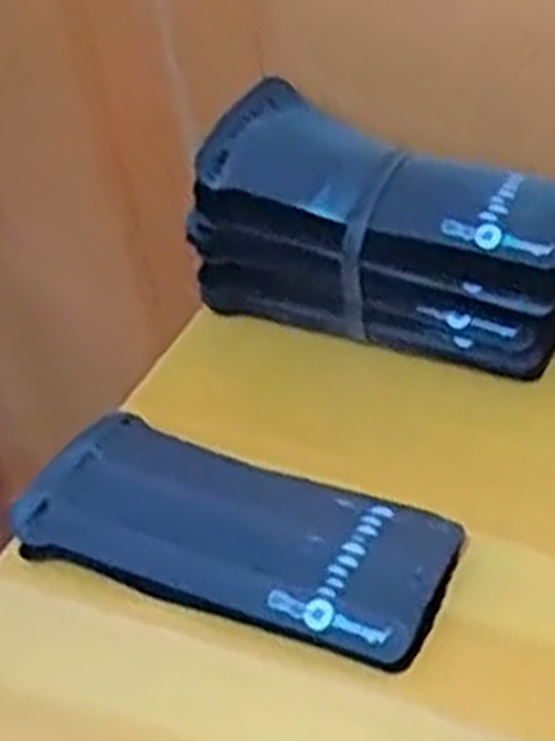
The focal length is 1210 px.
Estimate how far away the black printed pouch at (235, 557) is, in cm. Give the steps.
Endpoints: (36, 476), (440, 603)
Real size: about 19.4 cm
Apparent size = sqrt((440 - 36)^2 + (603 - 476)^2) = 423 px
Distance = focal length * real size / apparent size = 1210 * 19.4 / 423 = 55.5 cm
